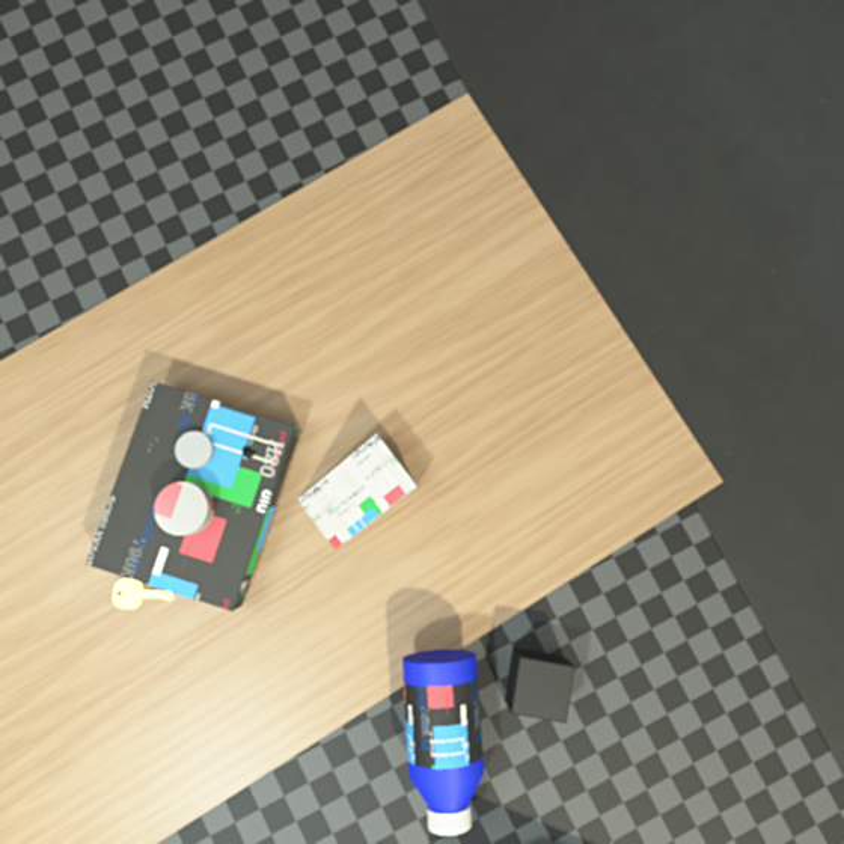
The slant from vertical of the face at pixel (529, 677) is 90°.
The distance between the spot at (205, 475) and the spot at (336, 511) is 9.9 centimeters.
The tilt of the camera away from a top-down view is 7°.
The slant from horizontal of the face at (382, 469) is 24°.
